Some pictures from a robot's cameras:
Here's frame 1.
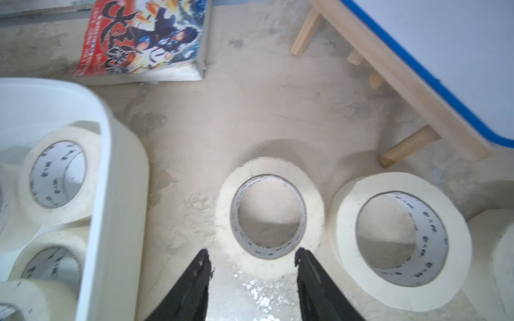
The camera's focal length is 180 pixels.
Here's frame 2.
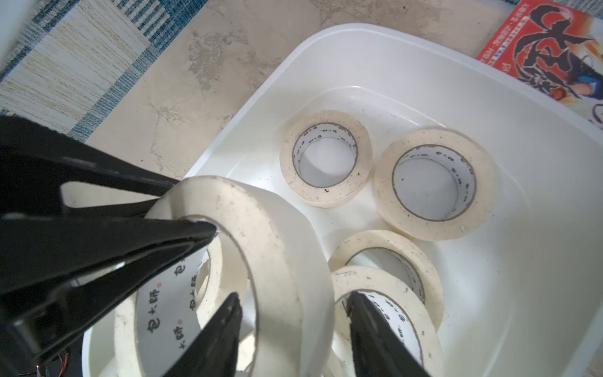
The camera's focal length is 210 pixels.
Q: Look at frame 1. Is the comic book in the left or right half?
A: left
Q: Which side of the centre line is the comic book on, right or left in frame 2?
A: right
